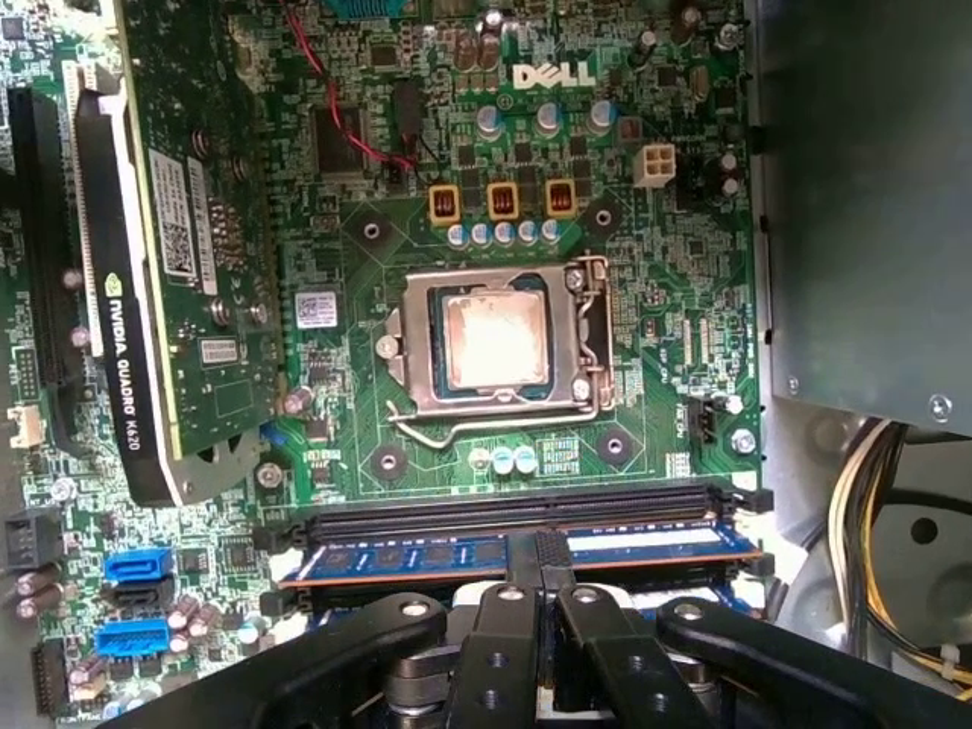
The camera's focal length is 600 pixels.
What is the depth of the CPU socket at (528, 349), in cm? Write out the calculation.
Physical size ≈ 7.2 cm
Opposite edges: (387, 364), (609, 342)
Size in the image = sqrt((609 - 387)^2 + (364 - 342)^2) = 223 px
Distance = focal length * physical size / size in the image = 600 * 7.2 / 223 = 19.4 cm
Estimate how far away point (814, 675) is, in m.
0.087
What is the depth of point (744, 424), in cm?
20.0
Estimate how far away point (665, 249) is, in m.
0.196
